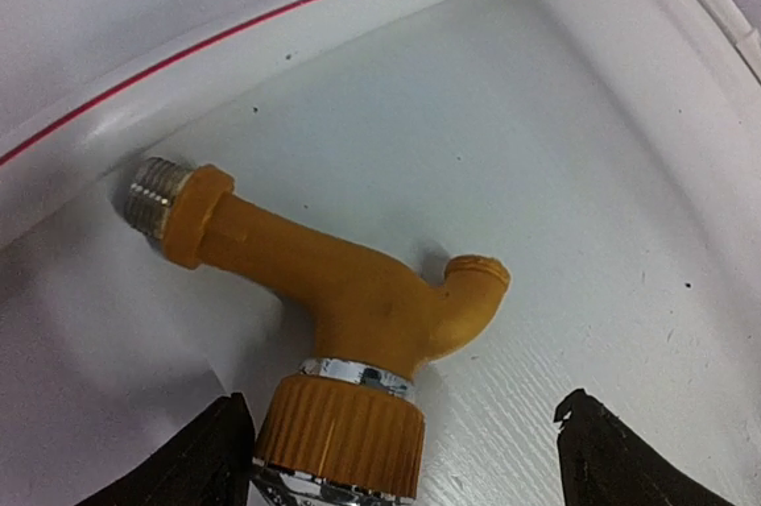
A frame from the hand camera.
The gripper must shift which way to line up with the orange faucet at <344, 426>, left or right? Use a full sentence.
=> The orange faucet at <344, 426> lies to the gripper's left.
